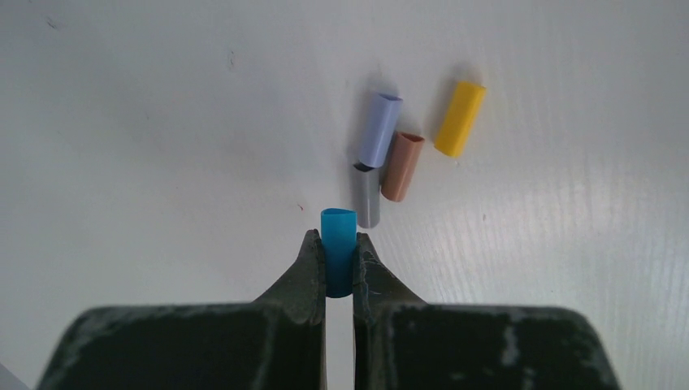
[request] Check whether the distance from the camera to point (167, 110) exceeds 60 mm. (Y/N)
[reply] Y
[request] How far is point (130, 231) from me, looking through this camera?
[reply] 18.3 cm
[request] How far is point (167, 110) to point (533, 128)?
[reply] 16.1 cm
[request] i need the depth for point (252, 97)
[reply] 15.0 cm
